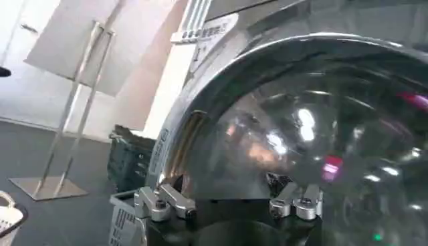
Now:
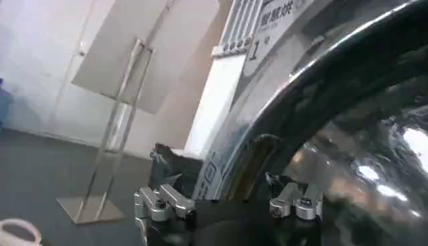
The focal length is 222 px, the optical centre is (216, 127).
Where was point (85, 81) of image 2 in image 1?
[40, 61]
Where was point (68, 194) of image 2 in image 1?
[23, 174]
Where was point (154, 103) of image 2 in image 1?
[114, 86]
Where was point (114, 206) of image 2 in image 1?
[71, 184]
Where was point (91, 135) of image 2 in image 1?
[42, 116]
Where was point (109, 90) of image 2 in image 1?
[67, 72]
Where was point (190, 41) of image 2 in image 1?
[149, 27]
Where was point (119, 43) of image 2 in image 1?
[77, 24]
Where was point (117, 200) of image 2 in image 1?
[75, 178]
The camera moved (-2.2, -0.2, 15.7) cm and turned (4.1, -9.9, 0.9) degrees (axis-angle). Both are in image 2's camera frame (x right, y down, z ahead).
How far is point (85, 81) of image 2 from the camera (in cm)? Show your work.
Match in image 1: (40, 61)
Lens distortion: small
With the camera's turn undone = (40, 61) rotated by (-4.1, 9.9, -0.9) degrees = (97, 86)
Shift in x = 97 - 85 = 12 px
Pixels from centre = 97 - 216 = -119 px
Depth = (focal length * move right - pixels from centre * move ahead) / shift = (222 * (-2.2) - (-119) * 15.7) / 12 = (-488.4 - (-1868.3)) / 12 = 1379.9 / 12 = 115.0 cm
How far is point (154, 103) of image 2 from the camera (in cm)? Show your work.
Match in image 1: (114, 86)
Lens distortion: small
With the camera's turn undone = (114, 86) rotated by (-4.1, 9.9, -0.9) degrees = (158, 105)
Shift in x = 158 - 154 = 4 px, too small to triangulate
Depth by eye ~ 141.9 cm
